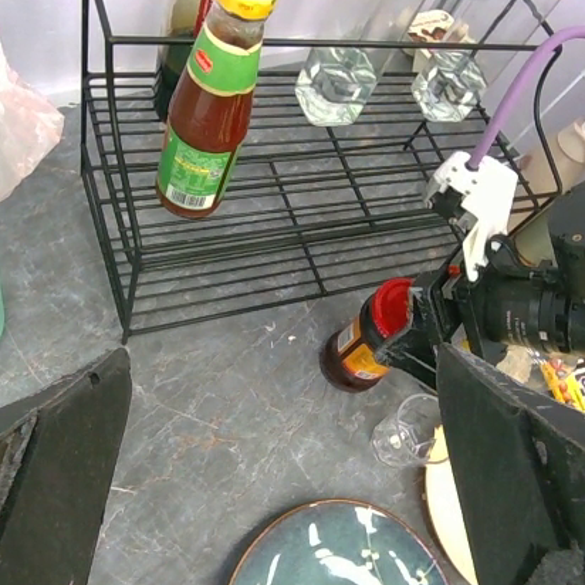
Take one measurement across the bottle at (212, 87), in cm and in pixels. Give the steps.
Actual size ≈ 4.4 cm
Opposite edges: (180, 80), (252, 96)
Size in the image = sqrt((252 - 180)^2 + (96 - 80)^2) = 74 px
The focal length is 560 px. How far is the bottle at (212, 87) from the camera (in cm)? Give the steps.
Distance = focal length * actual size / size in the image = 560 * 4.4 / 74 = 33.3 cm
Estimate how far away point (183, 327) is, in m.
0.547
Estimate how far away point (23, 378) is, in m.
0.479
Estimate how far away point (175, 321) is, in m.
0.543
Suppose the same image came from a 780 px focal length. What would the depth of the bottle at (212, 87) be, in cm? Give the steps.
Distance = focal length * actual size / size in the image = 780 * 4.4 / 74 = 46.4 cm
